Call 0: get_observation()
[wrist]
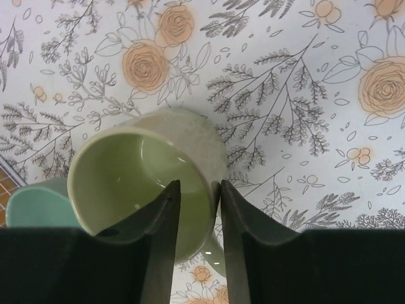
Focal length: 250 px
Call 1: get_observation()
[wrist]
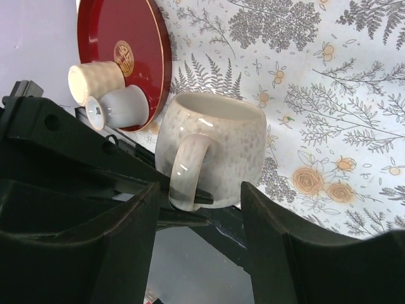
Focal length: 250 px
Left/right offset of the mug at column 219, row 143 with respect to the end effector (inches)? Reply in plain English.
From here, 0.5 in right.
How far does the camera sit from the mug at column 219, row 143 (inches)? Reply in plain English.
It's roughly 6.7 in from the lens.
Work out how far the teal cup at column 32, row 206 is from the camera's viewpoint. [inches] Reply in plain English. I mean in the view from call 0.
Approximately 8.4 in.
